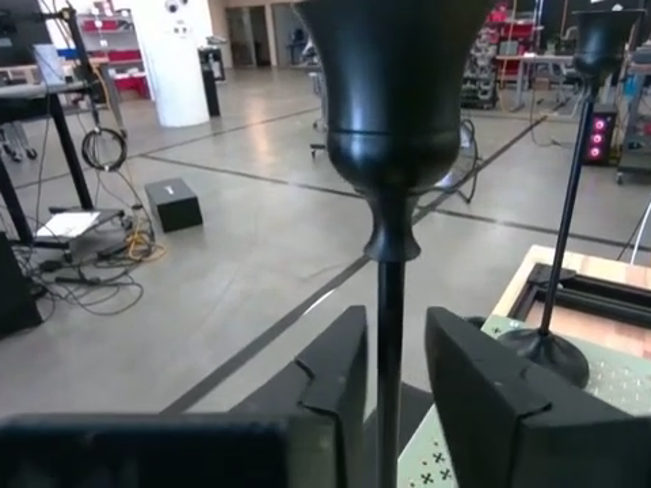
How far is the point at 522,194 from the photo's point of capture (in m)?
3.228

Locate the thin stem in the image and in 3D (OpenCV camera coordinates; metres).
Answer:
(391,340), at (0.015, 0.022, 0.097)

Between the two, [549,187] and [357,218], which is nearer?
[357,218]

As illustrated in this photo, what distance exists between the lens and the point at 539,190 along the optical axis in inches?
128.35

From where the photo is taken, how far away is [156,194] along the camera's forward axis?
316.4 cm

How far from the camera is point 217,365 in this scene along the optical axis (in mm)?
1803

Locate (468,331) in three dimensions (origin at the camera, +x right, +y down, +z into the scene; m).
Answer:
(0.029, 0.018, 0.087)

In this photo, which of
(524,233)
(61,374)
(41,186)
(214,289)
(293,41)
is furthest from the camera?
(293,41)

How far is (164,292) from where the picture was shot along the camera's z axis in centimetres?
236.4

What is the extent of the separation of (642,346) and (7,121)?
2.941 meters

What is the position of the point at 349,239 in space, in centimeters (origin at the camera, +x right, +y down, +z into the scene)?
(15.3, -2.9, 275.5)

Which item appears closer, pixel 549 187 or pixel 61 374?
pixel 61 374

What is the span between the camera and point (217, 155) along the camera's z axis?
4.714 metres

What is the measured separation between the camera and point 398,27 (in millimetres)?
72

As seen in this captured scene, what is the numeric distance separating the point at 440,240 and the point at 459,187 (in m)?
0.918

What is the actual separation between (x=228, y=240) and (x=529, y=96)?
15.829 ft

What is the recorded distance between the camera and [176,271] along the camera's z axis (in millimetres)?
2556

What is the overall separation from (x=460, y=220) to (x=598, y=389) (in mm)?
2708
